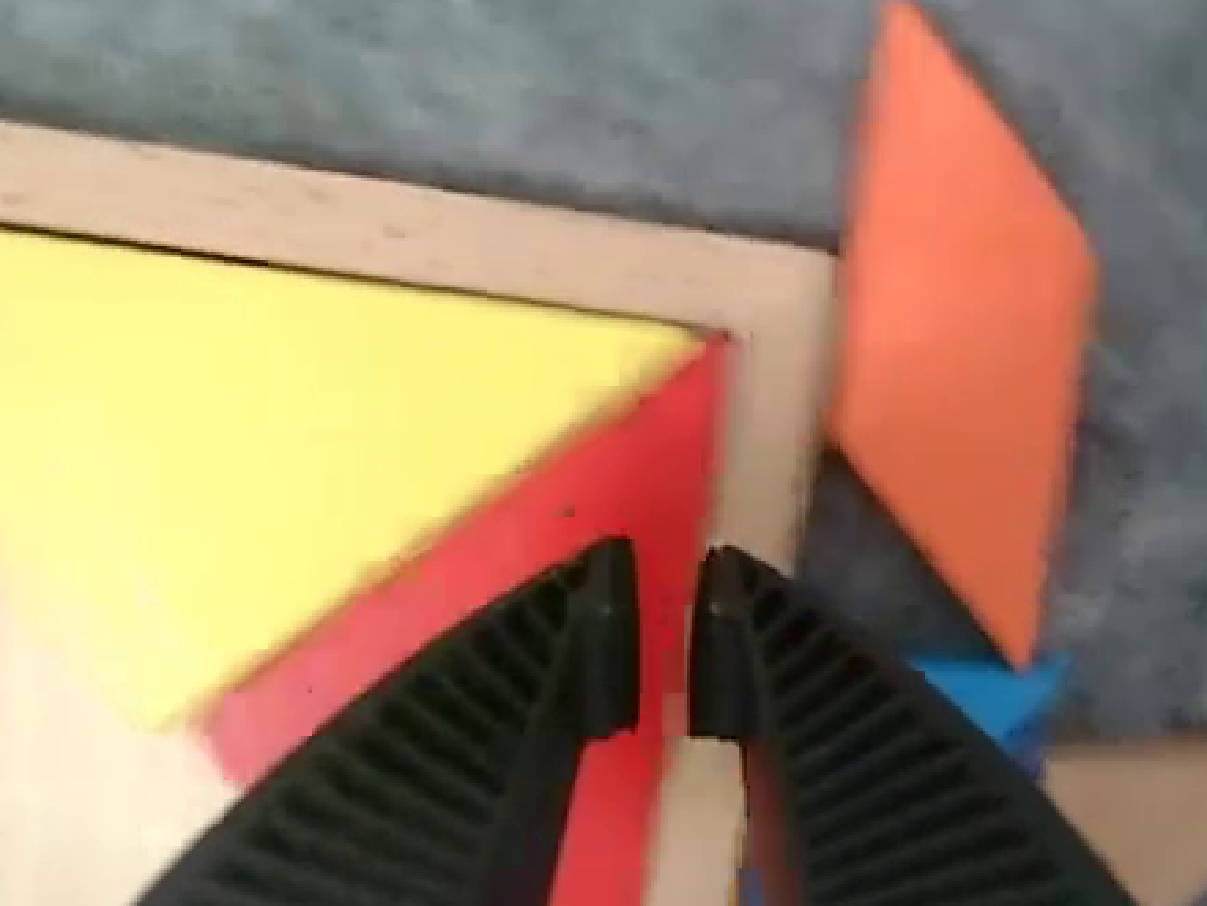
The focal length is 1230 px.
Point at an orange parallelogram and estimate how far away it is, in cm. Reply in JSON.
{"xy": [962, 318], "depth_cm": 13.6}
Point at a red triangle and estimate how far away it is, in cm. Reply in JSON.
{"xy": [630, 463], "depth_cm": 13.4}
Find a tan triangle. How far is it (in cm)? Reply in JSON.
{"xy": [1175, 795], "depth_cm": 14.1}
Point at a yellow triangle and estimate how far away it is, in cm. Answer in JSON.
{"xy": [244, 414], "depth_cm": 13.0}
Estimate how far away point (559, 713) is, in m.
0.107
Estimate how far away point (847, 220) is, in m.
0.141
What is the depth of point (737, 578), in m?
0.122
